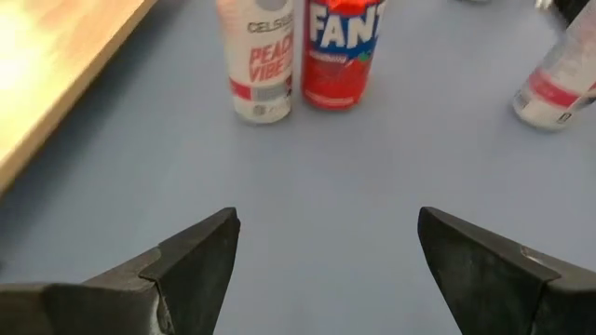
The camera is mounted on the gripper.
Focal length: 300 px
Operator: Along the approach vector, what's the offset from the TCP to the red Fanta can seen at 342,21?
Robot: 0.166 m
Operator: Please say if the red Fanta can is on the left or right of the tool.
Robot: Right
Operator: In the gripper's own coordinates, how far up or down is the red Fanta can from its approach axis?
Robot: Up 0.085 m
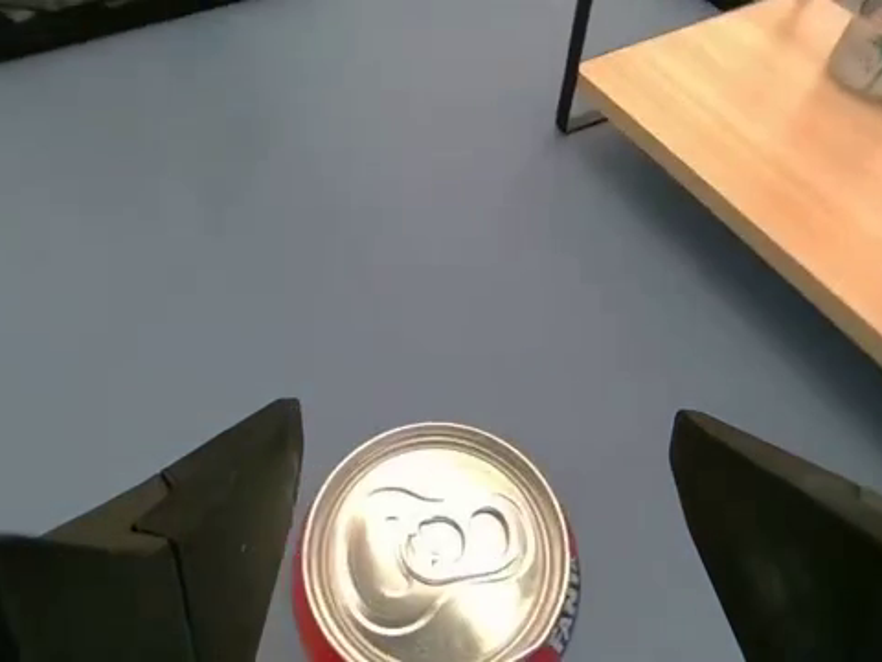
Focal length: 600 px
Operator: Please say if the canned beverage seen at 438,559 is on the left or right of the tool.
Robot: Left
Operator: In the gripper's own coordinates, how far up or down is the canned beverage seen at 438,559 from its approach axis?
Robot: Down 0.029 m
